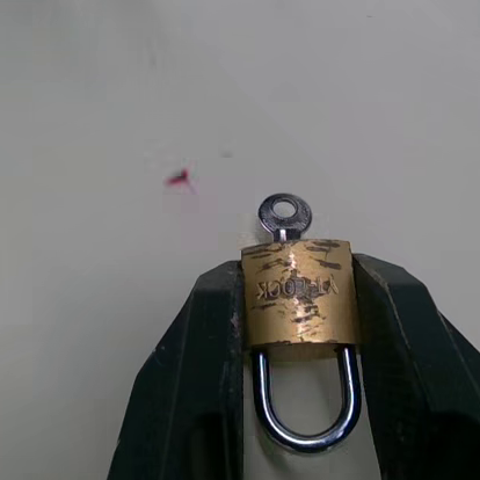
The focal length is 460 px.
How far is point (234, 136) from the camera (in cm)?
13.4
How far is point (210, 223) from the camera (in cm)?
11.9
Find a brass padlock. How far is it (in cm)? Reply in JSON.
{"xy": [299, 286], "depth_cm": 9.0}
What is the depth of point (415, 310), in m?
0.07
